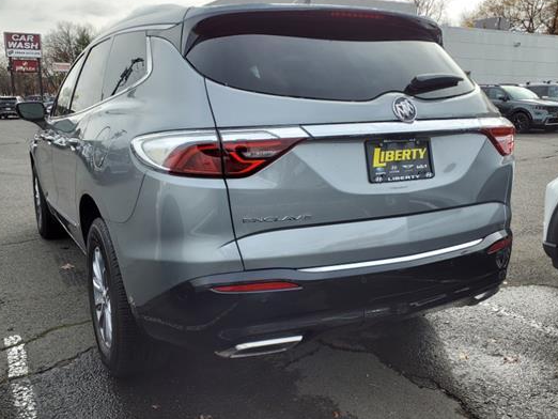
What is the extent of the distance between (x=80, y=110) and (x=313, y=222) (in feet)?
7.10

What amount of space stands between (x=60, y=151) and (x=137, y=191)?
6.02 feet

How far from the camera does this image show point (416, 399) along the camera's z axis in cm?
279

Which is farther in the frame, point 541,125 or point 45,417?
point 541,125

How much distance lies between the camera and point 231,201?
2124mm

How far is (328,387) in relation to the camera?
9.48 ft

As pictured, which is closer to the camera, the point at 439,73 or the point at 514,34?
the point at 439,73

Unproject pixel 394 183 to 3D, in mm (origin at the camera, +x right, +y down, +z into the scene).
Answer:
(485, -109, 2379)

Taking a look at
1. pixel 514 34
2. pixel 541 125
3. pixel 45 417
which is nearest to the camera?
pixel 45 417

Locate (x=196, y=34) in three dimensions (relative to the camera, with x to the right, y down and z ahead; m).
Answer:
(-0.35, -0.74, 2.40)

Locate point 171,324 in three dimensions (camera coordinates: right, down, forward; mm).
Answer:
(-433, 463, 2254)

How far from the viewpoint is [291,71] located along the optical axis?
7.73 feet

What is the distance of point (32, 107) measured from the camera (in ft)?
15.4

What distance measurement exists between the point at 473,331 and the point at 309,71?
6.88 feet

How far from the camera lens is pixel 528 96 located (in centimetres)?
1974

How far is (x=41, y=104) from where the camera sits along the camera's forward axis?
4745 millimetres

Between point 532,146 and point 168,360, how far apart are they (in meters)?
14.2

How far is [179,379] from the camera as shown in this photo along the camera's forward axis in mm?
2956

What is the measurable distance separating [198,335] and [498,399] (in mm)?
1574

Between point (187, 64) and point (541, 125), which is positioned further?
point (541, 125)

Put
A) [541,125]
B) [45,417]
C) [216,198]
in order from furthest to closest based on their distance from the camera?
1. [541,125]
2. [45,417]
3. [216,198]

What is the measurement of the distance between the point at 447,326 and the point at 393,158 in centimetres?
169

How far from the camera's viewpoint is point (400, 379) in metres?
2.97
